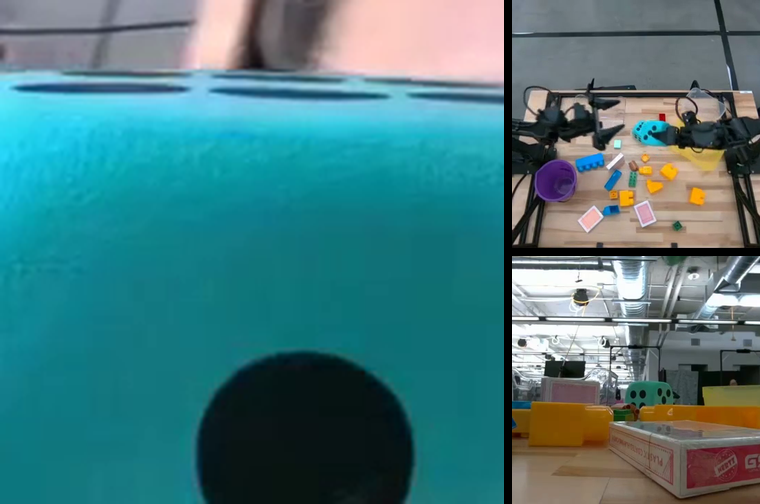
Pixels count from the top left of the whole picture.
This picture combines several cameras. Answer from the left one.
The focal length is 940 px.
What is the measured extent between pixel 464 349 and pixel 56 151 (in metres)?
0.034

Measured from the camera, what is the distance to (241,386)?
72mm

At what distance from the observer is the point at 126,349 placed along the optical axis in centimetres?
7.1

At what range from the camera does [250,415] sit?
0.073 meters

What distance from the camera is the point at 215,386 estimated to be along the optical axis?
0.237 feet

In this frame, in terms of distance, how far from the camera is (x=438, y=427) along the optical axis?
0.242 ft

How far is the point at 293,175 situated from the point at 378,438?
0.022 m

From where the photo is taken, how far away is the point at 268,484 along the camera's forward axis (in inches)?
2.91

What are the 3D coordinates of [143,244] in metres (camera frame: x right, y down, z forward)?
(-0.008, 0.000, 0.070)

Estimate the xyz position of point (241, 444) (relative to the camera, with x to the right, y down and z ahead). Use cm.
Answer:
(-0.1, 1.5, 7.3)

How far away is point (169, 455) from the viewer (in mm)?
73

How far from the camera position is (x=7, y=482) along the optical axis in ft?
0.237
